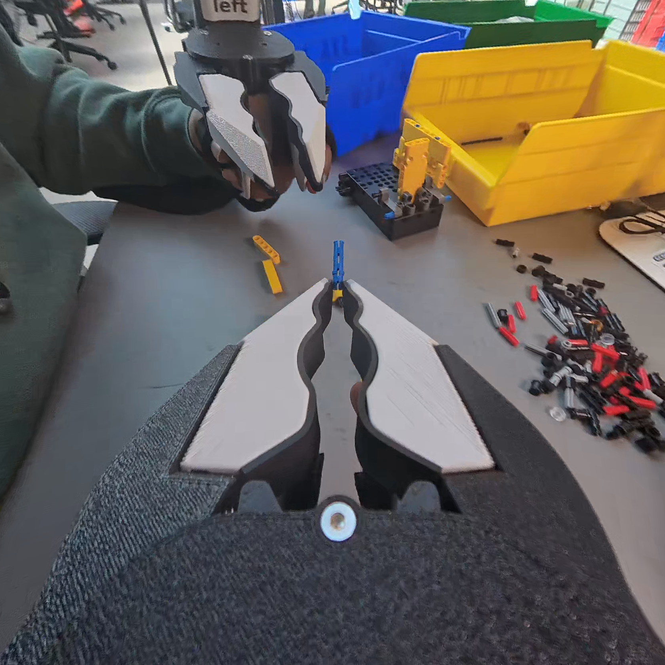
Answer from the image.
[request] If I'm looking through this camera, how far away is the point at (533,70), in millimetres? Number only.
[reply] 385
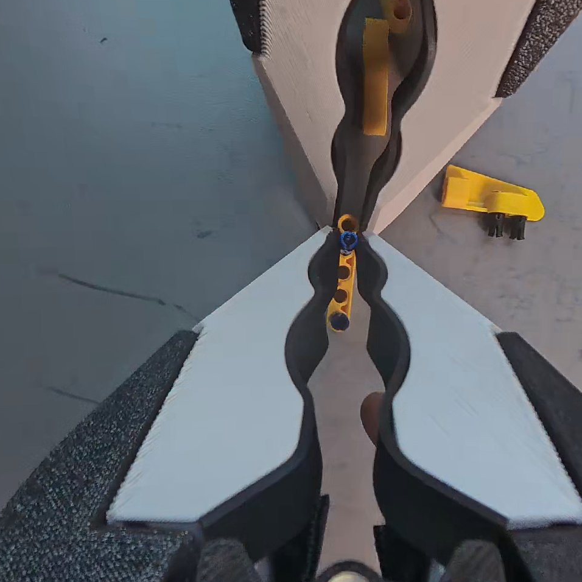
[request] If I'm looking through this camera, how far away is the point at (573,143), in millimetres? Number only.
[reply] 168
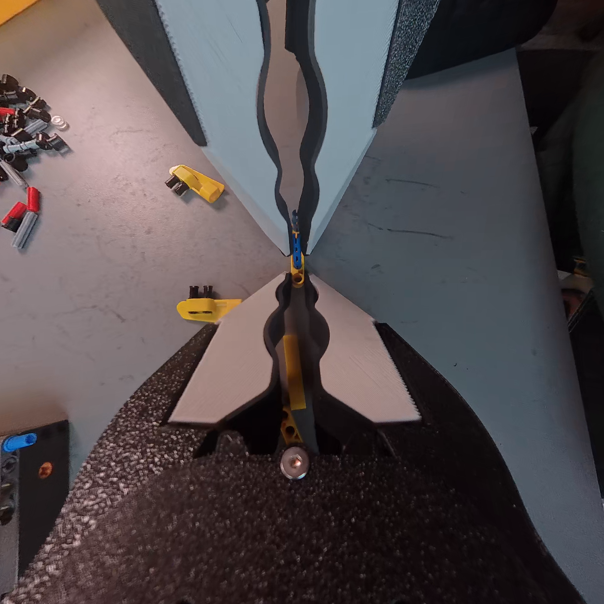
[request] If I'm looking through this camera, how far away is the point at (480,399), in millimetres? Number only.
[reply] 142
